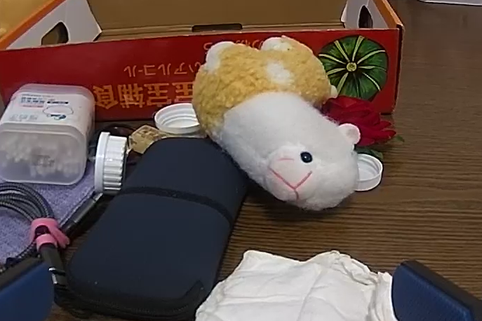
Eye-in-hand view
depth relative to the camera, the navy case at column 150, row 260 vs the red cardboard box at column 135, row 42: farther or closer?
closer
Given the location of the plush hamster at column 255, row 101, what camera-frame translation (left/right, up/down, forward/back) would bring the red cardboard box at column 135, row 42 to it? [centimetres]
8.3 right, 5.1 down, 8.7 back
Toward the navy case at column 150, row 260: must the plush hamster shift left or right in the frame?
left
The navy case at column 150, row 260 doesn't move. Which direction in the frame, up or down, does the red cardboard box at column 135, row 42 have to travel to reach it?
down
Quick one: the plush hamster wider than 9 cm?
Yes
